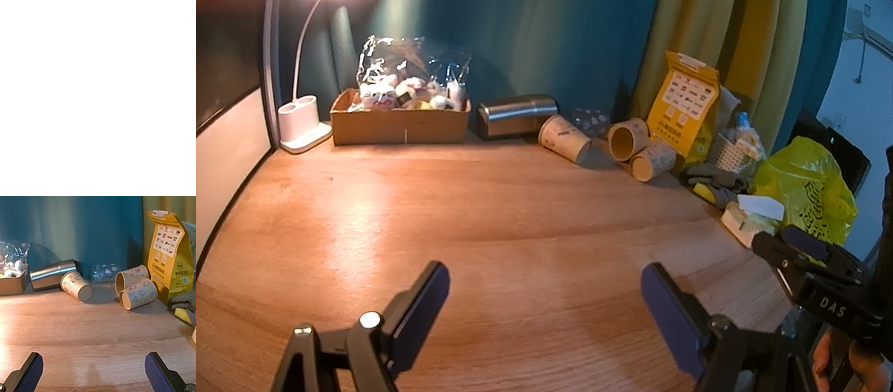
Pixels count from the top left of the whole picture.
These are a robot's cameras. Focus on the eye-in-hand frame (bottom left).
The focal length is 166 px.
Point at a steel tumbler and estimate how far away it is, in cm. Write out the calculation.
Location: (53, 278)
Endpoints: (31, 284), (76, 268)
Apparent span = √((76 − 31)² + (284 − 268)²) = 48 px
Physical span ≈ 15.2 cm
Distance from the camera = focal length × physical span ÷ apparent span = 166 × 15.2 ÷ 48 = 52.6 cm
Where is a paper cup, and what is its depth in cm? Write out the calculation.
Location: (76, 286)
Endpoints: (71, 295), (82, 277)
Apparent span = √((82 − 71)² + (295 − 277)²) = 21 px
Physical span ≈ 5.9 cm
Distance from the camera = focal length × physical span ÷ apparent span = 166 × 5.9 ÷ 21 = 46.6 cm
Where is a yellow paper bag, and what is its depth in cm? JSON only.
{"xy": [170, 262], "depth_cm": 38.9}
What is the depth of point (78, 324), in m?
0.384
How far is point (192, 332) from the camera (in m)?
0.342
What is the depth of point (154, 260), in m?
0.476
